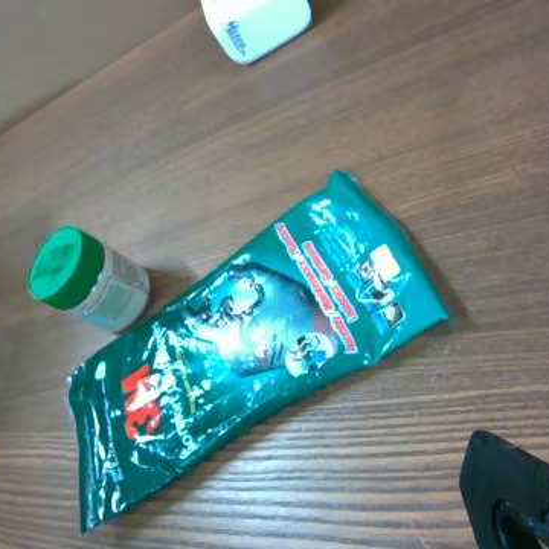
If you edit the photo so the green pouch near (317, 299) and the green lid near (67, 266) trade places, would the green pouch near (317, 299) then be on the right or left of the green lid near (67, 266)?
A) left B) right
=> A
Going straight to the green lid near (67, 266) from the green pouch near (317, 299), does the wrist move toward the image's left or right side?
A) left B) right
=> A
